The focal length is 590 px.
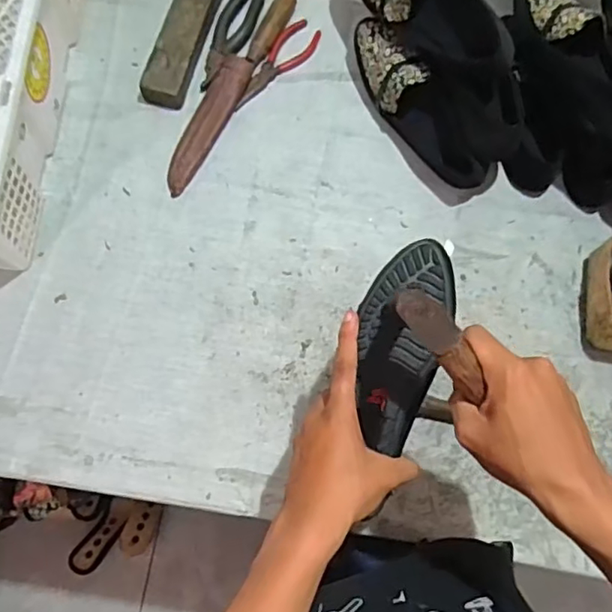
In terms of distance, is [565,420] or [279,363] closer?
[565,420]

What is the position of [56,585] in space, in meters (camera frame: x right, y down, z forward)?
(-0.570, 0.638, 1.314)

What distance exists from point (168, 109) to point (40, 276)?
0.894 ft

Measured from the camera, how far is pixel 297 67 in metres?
0.82

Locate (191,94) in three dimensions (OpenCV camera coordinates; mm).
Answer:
(-152, -280, 805)

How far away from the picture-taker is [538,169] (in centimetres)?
75.2

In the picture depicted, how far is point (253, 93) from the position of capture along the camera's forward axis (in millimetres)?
798

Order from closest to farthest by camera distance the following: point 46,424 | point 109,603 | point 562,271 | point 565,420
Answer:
point 565,420
point 46,424
point 562,271
point 109,603

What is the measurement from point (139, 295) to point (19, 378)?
16.5cm

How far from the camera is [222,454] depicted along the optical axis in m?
0.65

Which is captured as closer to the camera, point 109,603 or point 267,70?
point 267,70

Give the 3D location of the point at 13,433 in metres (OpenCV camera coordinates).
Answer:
(-0.328, 0.144, 0.655)

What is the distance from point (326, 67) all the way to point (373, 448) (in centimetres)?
54.1

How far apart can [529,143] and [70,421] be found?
24.93 inches

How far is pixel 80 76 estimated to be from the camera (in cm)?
80.4

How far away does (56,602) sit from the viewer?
131.8cm

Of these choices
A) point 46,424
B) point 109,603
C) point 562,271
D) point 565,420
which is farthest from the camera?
point 109,603

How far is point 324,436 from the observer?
1.543 feet

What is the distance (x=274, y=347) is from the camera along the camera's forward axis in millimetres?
695

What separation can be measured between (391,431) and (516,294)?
31.6 centimetres

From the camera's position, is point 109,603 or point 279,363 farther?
point 109,603

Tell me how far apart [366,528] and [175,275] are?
0.37 metres

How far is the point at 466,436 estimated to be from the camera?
1.381 feet
